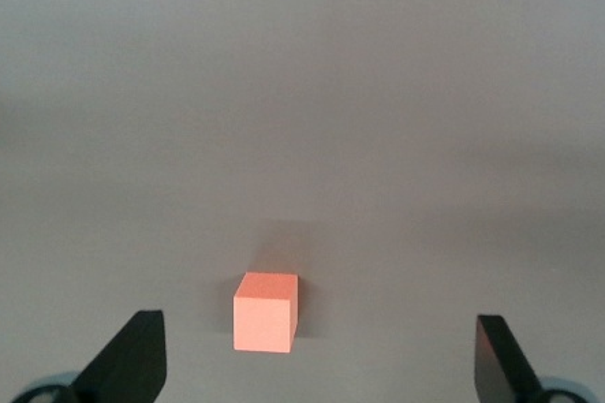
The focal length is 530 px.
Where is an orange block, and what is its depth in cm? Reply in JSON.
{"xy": [266, 297], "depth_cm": 56.5}
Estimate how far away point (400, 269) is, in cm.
60.8
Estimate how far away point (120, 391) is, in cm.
12.2
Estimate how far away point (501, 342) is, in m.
0.129
